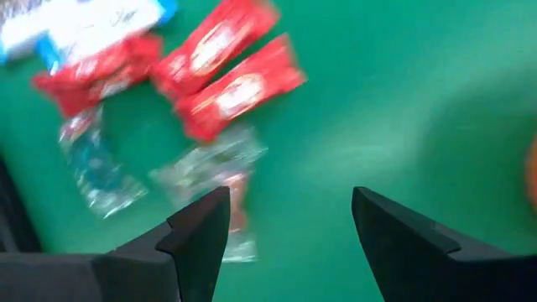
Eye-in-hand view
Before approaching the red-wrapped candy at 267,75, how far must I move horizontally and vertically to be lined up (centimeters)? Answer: Left 1.3 centimeters and up 4.1 centimeters.
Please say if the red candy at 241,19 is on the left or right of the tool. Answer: Left.
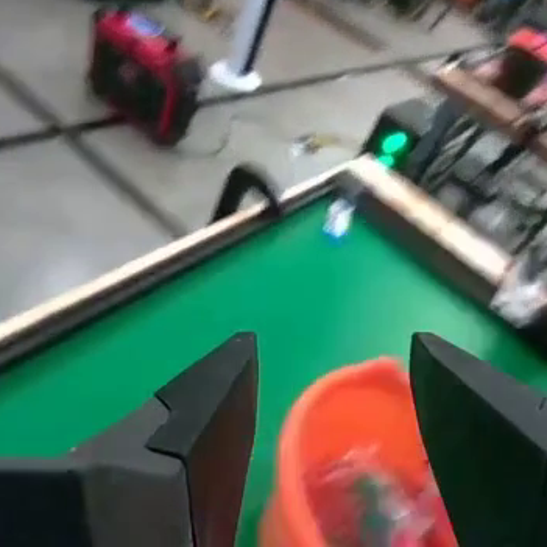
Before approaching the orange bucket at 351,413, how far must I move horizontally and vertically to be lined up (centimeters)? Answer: Right 2.8 centimeters and down 15.6 centimeters.
